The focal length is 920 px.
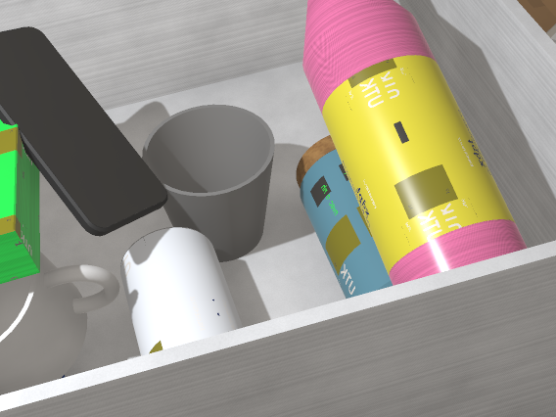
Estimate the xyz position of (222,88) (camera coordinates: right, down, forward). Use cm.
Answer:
(-4.8, -10.5, 80.3)

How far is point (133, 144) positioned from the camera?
76.1 centimetres

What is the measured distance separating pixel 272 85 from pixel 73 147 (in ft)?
0.881

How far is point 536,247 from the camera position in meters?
0.443

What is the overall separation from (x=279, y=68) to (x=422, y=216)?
0.351 meters

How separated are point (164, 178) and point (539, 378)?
11.45 inches

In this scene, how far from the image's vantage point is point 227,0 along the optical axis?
29.65 inches

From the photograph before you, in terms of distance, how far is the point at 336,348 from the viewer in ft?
1.445

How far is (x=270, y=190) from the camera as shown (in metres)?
0.714

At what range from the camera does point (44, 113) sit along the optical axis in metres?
0.574

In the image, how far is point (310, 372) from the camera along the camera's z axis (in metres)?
0.448

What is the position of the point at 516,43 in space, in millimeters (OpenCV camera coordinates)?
(147, -102, 577)

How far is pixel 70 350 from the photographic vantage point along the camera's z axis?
58.1cm

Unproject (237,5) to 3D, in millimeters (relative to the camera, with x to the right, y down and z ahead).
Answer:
(-34, -168, 759)

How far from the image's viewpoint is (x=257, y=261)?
0.665 metres
